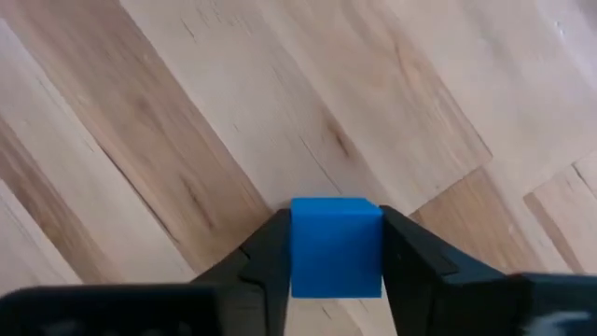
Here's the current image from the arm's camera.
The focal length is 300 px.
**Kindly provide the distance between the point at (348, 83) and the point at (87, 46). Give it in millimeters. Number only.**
107

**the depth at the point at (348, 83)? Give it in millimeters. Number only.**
121

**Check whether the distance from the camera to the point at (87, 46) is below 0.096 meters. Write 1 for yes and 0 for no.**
0

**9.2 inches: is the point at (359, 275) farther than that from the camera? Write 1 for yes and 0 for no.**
0

